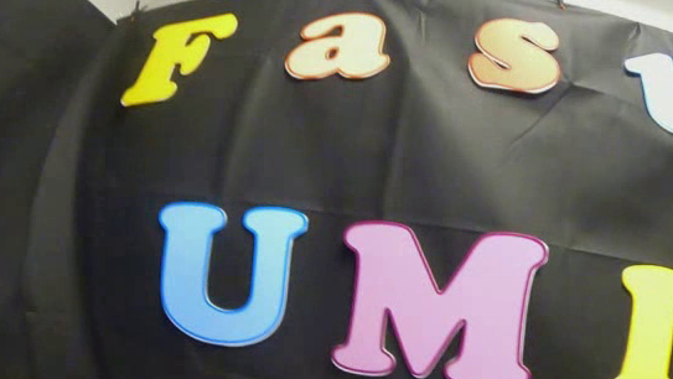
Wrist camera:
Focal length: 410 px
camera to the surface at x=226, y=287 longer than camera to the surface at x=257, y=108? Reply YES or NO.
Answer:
NO.
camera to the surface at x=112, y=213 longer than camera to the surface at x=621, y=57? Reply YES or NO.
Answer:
YES.
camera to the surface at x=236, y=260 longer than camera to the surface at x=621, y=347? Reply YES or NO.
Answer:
YES.
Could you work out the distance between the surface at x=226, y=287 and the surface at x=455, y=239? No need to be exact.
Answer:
Somewhere around 19 inches.
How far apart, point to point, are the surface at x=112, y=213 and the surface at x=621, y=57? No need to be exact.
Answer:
Estimated: 54 inches.
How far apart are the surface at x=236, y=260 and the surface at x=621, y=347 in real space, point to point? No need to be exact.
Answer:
~31 inches
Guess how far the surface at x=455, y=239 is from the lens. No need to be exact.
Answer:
27 inches.
